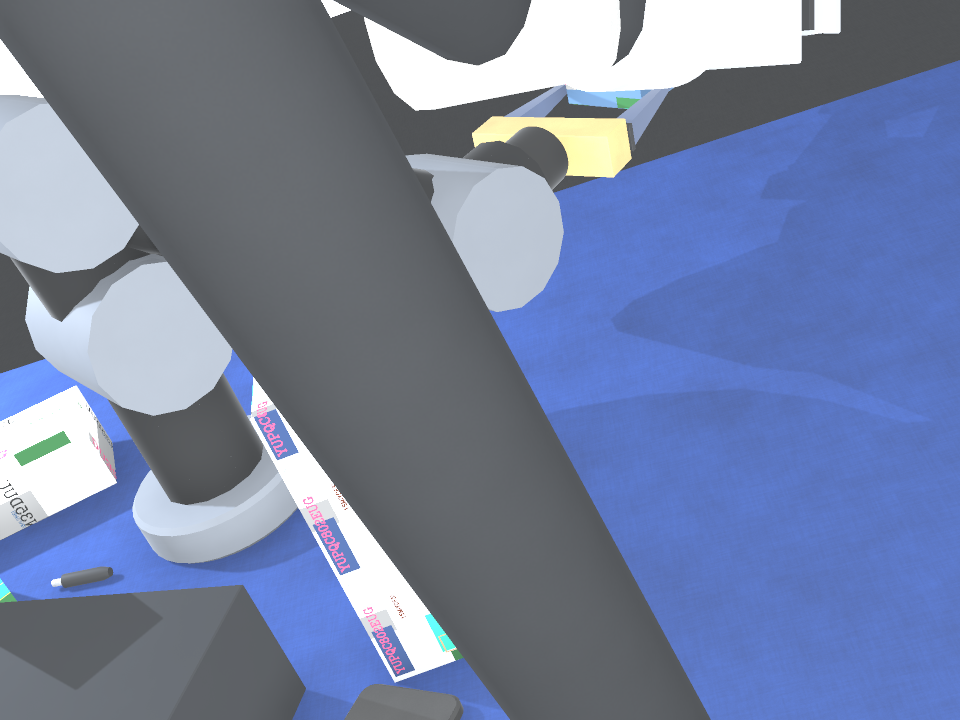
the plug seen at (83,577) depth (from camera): 904 mm
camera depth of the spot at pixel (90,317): 773 mm
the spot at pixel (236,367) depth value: 1122 mm
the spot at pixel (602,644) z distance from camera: 334 mm
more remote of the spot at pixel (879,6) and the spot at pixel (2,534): the spot at pixel (879,6)
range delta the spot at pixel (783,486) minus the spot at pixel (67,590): -174 mm
